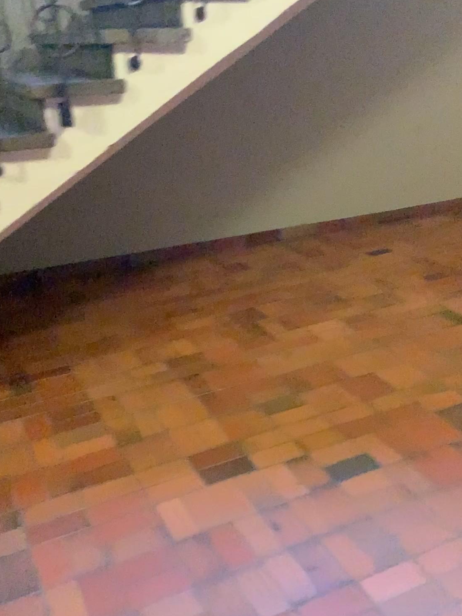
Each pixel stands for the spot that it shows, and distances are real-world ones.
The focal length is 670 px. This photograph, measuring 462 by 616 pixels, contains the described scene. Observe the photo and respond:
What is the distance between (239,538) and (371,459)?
631 mm

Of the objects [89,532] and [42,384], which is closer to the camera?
[89,532]

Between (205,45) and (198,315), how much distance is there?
1538mm

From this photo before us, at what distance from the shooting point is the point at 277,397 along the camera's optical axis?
290 centimetres

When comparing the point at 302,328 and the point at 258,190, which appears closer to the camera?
the point at 302,328

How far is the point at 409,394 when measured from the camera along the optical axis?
287 centimetres

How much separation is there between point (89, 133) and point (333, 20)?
2665 millimetres

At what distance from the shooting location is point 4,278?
4375mm

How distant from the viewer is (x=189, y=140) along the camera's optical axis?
15.1 feet

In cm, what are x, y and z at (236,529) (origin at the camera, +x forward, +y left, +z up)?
(213, -2, -71)

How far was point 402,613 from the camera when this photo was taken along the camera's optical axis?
1.78 meters

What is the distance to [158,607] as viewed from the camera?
1843 millimetres

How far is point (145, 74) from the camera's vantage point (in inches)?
104

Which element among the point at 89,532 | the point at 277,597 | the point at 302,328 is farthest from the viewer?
the point at 302,328

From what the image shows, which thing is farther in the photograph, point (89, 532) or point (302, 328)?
point (302, 328)

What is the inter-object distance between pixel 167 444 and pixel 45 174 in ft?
3.73

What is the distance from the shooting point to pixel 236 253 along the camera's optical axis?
4.74 m

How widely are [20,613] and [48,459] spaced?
2.45 feet

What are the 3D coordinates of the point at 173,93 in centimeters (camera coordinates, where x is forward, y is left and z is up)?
(270, 23, 86)

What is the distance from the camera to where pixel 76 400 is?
9.67 ft

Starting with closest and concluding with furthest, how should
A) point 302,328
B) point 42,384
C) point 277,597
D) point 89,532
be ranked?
point 277,597, point 89,532, point 42,384, point 302,328

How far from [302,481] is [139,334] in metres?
1.52

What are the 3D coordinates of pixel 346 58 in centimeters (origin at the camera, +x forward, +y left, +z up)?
(476, -82, 177)
